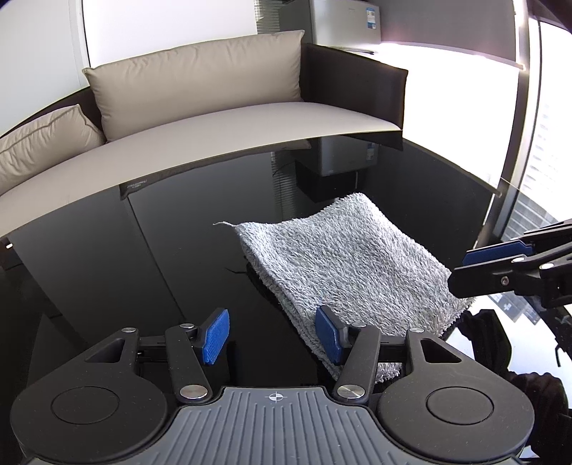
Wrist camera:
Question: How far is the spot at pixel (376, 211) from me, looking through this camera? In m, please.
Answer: It's about 0.221 metres away.

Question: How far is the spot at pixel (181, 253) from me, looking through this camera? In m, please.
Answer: It's about 0.253 metres away.

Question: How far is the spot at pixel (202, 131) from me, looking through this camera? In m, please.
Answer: It's about 0.713 metres away.

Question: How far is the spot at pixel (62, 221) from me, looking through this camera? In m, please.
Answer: It's about 0.345 metres away.

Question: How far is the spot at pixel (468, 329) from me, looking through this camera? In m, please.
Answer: It's about 0.152 metres away.

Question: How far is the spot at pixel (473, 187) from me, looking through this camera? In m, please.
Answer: It's about 0.312 metres away.

